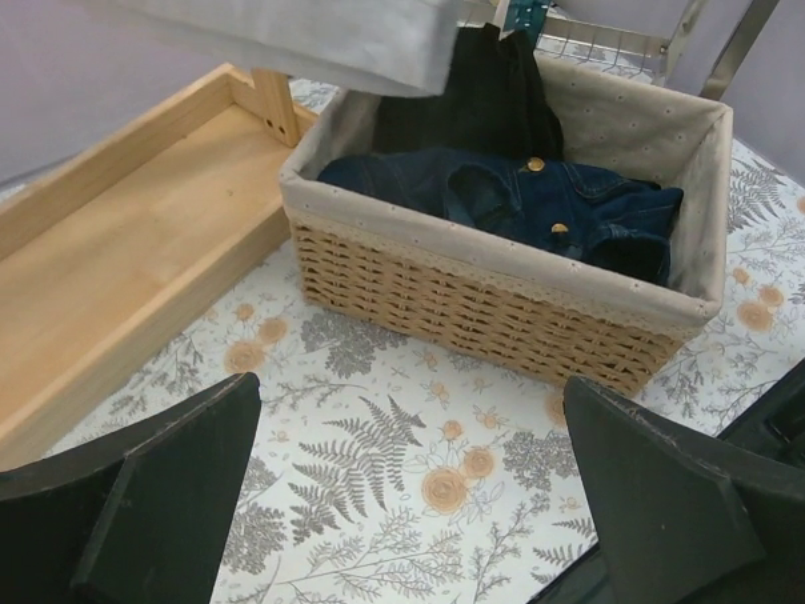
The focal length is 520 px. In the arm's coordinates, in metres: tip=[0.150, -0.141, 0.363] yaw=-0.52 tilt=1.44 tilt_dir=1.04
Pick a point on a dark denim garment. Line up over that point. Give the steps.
Dark denim garment: pixel (533, 200)
Going straight down, the gripper lands at: (384, 561)
Gap right in the picture ≈ 0.136 m
Gap up in the picture ≈ 0.324 m
Picture right, in the arm's axes = (cos(yaw), sin(yaw)) = (cos(-0.52), sin(-0.52)) = (0.868, -0.497)
Picture up, in the arm's axes = (-sin(yaw), cos(yaw)) = (0.497, 0.868)
Move = gap right * picture right + gap up * picture up = 0.136 * (0.868, -0.497) + 0.324 * (0.497, 0.868) = (0.279, 0.214) m
New position = tip + move = (0.150, -0.141) + (0.279, 0.214) = (0.429, 0.073) m
Length of the move = sqrt(0.279^2 + 0.214^2) = 0.352 m
Lined up before moving (within 0.02 m)? 0.352 >= 0.02, so no
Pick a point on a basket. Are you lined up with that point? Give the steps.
Basket: pixel (495, 311)
Going straight down, the gripper lands at: (384, 561)
Gap right in the picture ≈ 0.088 m
Gap up in the picture ≈ 0.192 m
Picture right, in the arm's axes = (cos(yaw), sin(yaw)) = (cos(-0.52), sin(-0.52)) = (0.868, -0.497)
Picture up, in the arm's axes = (-sin(yaw), cos(yaw)) = (0.497, 0.868)
Move = gap right * picture right + gap up * picture up = 0.088 * (0.868, -0.497) + 0.192 * (0.497, 0.868) = (0.172, 0.123) m
New position = tip + move = (0.150, -0.141) + (0.172, 0.123) = (0.322, -0.018) m
Length of the move = sqrt(0.172^2 + 0.123^2) = 0.211 m
Lined up (within 0.02 m)? 0.211 >= 0.02, so no
